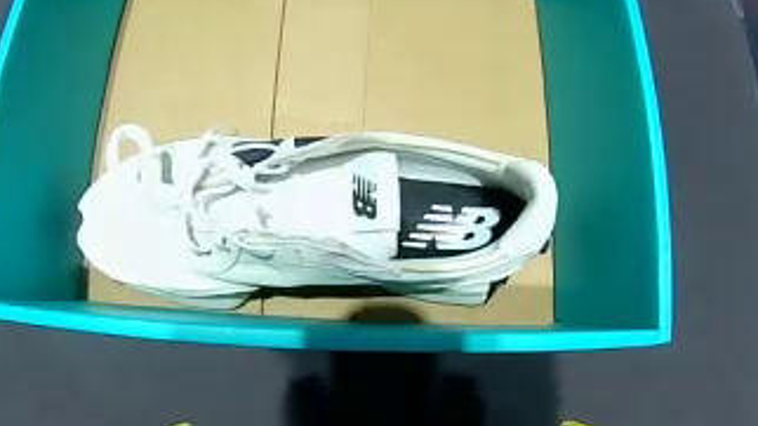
Input: How much distance separates the camera from the white sneaker located at x=213, y=220? A rough figure will do.
Output: Roughly 26 cm from the viewpoint.
Input: the white sneaker located at x=213, y=220, width
A rough figure will do.
Output: Around 8 cm, I'd say.
